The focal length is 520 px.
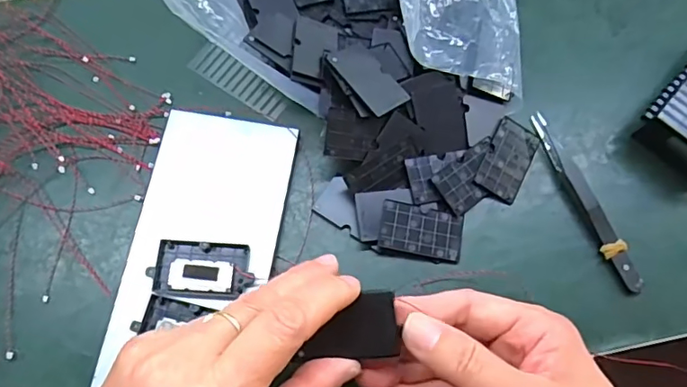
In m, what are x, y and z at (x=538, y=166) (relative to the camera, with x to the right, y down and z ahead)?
(0.121, -0.016, 0.324)

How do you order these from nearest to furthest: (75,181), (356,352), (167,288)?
(356,352), (167,288), (75,181)

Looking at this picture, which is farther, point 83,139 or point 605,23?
point 605,23

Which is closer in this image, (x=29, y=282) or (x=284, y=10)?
(x=29, y=282)

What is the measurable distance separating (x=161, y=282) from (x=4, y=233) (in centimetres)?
10.1

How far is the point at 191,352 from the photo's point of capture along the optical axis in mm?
192

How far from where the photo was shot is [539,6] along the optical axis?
359mm

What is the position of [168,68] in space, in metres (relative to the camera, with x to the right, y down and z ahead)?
(-0.115, -0.082, 0.343)

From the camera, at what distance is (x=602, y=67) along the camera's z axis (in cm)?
34.9

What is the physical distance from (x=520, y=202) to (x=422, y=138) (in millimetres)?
71

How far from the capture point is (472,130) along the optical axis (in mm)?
323

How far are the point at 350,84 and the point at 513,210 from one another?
124 mm

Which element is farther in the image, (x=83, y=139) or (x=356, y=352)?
(x=83, y=139)

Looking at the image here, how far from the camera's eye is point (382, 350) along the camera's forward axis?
235mm

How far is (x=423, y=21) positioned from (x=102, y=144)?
212 mm

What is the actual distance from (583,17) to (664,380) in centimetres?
88.2

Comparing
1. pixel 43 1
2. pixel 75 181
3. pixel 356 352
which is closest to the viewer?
pixel 356 352

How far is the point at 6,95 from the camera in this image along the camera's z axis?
0.323 meters

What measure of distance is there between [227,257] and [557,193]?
0.201 m

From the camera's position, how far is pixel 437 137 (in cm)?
31.9

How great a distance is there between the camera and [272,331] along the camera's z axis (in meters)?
0.194

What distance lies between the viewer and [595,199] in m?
0.310

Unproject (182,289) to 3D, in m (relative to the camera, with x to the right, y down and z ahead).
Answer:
(-0.089, 0.053, 0.289)
